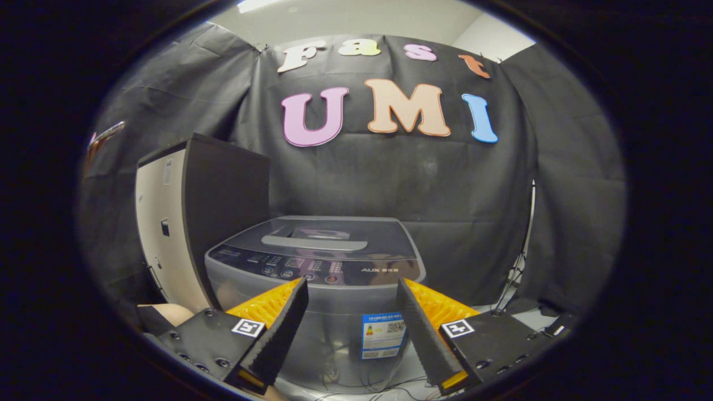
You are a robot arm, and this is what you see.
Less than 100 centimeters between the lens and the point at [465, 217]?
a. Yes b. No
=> a.
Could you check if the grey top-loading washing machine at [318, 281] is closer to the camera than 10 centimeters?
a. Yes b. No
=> b.
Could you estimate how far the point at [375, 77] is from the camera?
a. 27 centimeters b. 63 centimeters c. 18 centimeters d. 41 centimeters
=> b.
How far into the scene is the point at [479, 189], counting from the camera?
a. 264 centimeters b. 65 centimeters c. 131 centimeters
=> b.
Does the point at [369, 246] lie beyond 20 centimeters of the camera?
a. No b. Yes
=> b.
